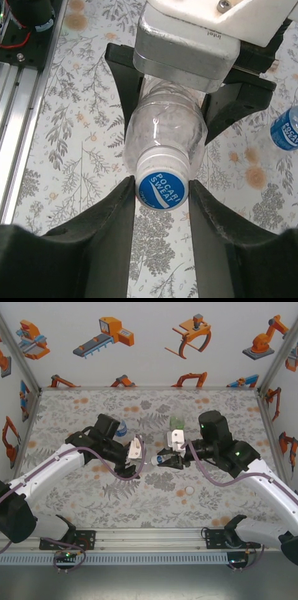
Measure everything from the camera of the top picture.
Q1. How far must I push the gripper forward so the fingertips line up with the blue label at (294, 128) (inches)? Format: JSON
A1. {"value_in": 7.6}

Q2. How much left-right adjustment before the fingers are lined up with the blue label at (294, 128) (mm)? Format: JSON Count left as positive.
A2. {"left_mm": -189}

